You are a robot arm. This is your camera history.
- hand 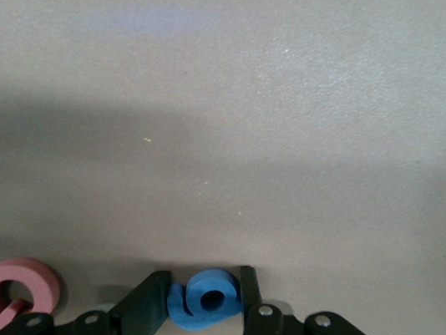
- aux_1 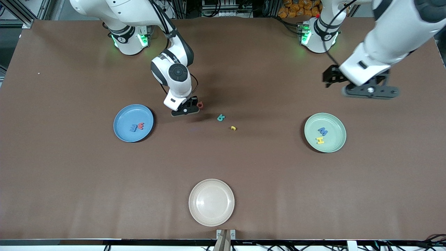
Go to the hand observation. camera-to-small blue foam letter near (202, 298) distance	0.147 metres
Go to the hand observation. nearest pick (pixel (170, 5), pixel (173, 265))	Pixel (170, 5)
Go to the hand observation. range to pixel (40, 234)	0.141 metres
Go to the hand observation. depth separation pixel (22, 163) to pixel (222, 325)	0.025 metres
